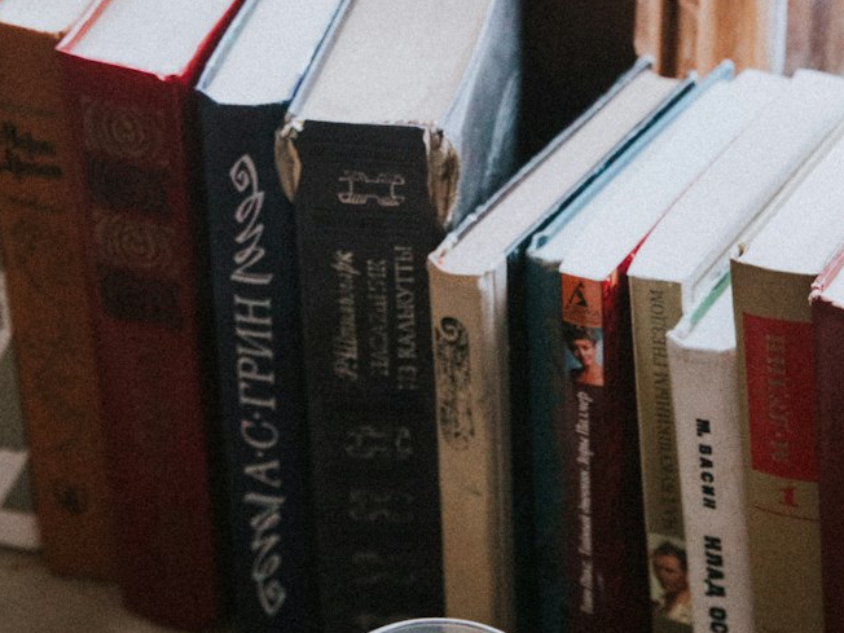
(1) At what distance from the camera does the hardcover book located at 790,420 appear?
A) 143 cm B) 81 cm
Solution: B)
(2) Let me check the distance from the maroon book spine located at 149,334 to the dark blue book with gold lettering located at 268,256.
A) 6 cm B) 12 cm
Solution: A)
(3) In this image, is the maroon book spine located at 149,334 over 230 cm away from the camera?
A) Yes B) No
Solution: B)
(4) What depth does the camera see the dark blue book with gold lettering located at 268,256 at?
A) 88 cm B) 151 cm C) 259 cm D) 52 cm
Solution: A)
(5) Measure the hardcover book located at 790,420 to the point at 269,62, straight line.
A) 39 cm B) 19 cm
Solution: B)
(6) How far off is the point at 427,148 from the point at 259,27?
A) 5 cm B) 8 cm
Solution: B)
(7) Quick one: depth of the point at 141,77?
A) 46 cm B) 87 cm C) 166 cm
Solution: B)
